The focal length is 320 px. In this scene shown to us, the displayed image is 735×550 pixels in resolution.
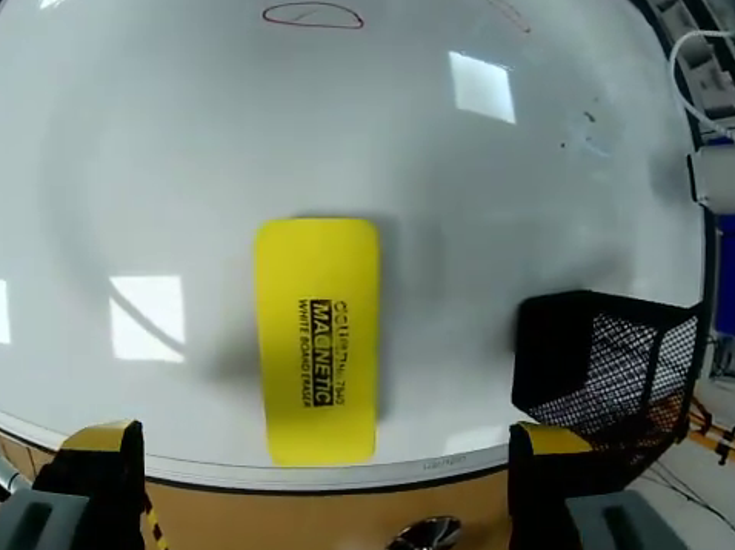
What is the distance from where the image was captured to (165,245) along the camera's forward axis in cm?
13.3

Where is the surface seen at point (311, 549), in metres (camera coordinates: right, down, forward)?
(-0.032, 0.194, 0.166)

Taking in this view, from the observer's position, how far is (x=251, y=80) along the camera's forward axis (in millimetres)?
137

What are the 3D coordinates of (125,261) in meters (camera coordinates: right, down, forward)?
(-0.118, -0.008, 0.128)

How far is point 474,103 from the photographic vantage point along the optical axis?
6.54 inches

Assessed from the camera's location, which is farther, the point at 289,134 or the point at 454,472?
the point at 454,472

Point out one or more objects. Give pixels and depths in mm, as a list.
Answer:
- yellow eraser (315,338): 126 mm

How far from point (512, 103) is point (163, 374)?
0.257m

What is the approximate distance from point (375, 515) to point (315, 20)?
310 millimetres

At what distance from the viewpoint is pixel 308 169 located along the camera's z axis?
0.147 m

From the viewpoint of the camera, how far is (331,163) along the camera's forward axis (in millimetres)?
149

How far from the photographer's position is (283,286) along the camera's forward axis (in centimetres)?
12.3

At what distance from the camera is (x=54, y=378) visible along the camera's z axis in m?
0.116

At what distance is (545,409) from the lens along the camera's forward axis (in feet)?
0.533

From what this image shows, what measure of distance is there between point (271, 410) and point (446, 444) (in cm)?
11.2

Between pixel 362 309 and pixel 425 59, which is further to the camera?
pixel 425 59

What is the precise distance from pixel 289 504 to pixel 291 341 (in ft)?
0.402
